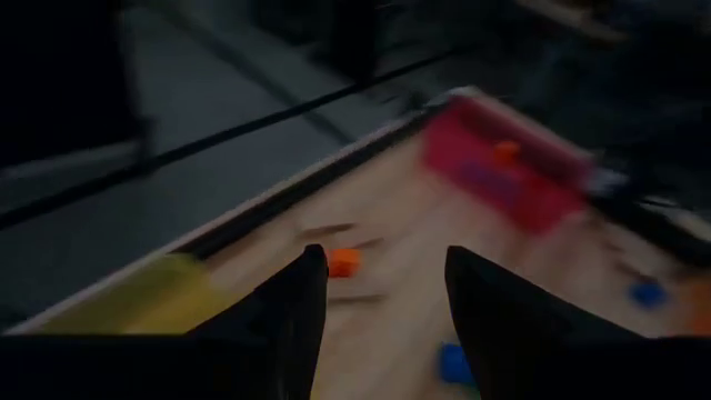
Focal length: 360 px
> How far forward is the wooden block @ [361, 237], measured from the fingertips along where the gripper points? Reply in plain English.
Close to 312 mm.
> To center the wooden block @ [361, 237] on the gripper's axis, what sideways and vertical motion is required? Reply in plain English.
You'd move 7 mm left and 137 mm down.
